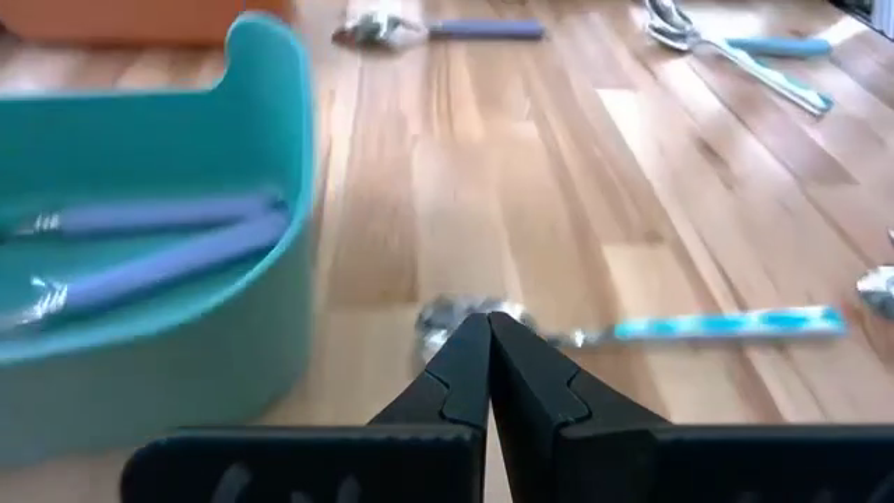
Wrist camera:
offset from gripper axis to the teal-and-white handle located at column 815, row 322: 14.1 cm to the right, then 3.4 cm down.
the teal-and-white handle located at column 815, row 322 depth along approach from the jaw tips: 7.0 cm.
